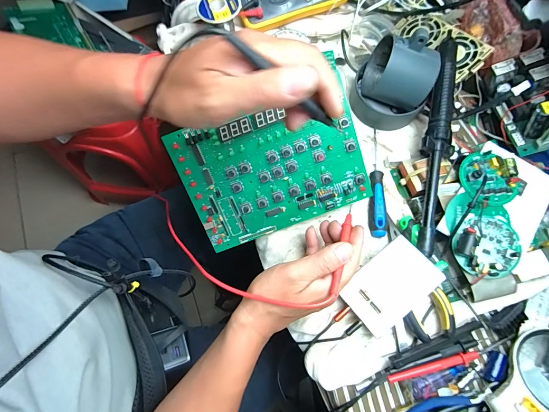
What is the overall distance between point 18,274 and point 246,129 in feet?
0.87

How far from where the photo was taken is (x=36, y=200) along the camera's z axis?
1.13m

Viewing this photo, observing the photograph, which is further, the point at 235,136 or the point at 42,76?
the point at 235,136

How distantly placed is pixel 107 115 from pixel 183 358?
0.946 feet

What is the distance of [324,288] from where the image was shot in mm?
291

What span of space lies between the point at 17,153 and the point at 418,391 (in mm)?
1373

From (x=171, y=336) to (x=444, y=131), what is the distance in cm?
42.5

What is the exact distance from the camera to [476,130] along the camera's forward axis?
46.4cm

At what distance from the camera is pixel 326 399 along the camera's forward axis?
373mm

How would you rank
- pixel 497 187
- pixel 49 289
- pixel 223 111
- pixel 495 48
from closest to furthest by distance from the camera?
pixel 223 111, pixel 49 289, pixel 497 187, pixel 495 48

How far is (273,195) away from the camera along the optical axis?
0.38 meters

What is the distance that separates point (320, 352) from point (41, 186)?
4.056ft

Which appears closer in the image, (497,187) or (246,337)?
(246,337)

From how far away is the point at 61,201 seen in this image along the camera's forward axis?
115.2 centimetres

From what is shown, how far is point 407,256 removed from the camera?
13.94 inches

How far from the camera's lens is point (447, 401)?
0.33 m

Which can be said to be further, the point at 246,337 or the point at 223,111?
the point at 246,337

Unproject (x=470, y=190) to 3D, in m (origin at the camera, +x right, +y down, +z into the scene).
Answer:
(0.241, -0.019, 0.371)

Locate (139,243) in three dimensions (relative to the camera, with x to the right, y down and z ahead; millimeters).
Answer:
(-239, 66, 537)

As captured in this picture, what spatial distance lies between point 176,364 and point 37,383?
0.14 meters

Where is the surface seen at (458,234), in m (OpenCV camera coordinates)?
(0.222, 0.034, 0.363)

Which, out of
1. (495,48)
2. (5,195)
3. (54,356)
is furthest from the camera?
(5,195)

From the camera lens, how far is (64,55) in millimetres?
228
